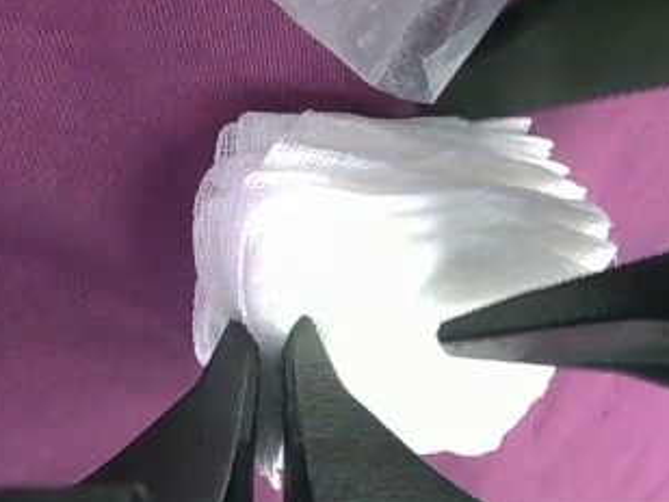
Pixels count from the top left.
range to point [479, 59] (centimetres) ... 14.2
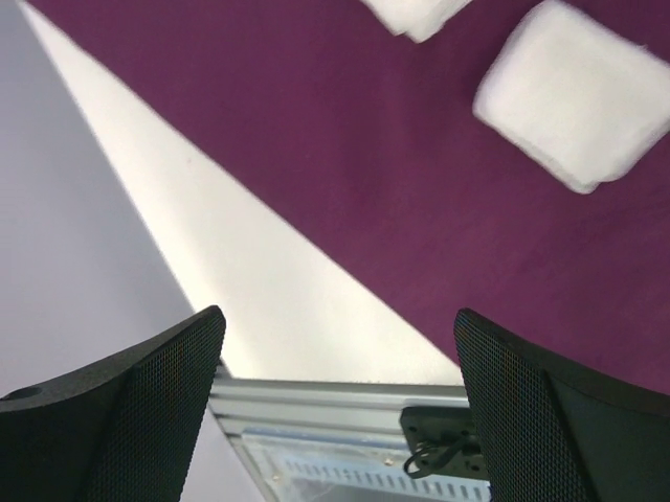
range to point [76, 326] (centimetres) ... 30.9
